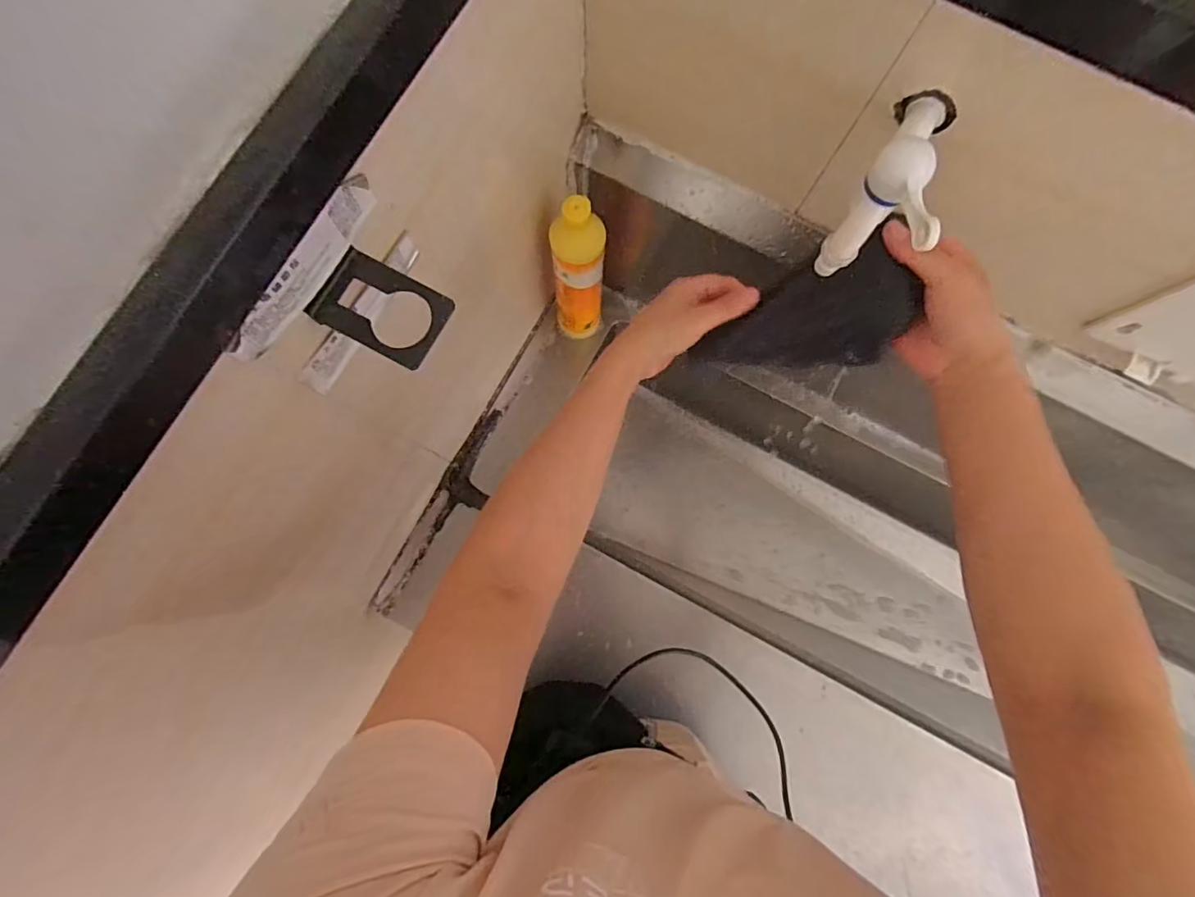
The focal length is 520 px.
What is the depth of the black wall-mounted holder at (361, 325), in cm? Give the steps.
Edge pixels: (326, 281), (437, 339)
Actual size ≈ 7.1 cm
Size in the image = sqrt((437 - 326)^2 + (339 - 281)^2) = 125 px
Distance = focal length * actual size / size in the image = 520 * 7.1 / 125 = 29.5 cm
